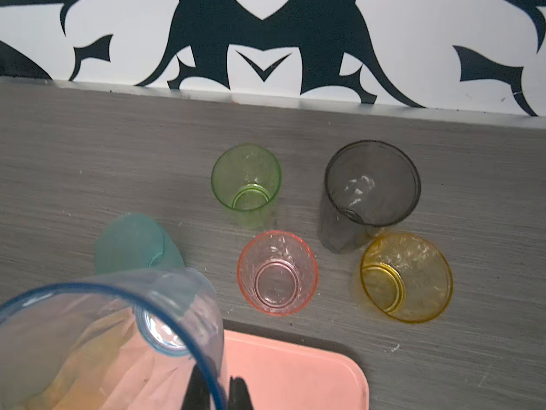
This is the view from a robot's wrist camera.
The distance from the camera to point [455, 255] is 405mm.
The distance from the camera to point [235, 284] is 389mm.
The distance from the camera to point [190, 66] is 496mm.
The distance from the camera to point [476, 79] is 461mm.
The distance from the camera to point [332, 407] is 334mm.
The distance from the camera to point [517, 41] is 412mm.
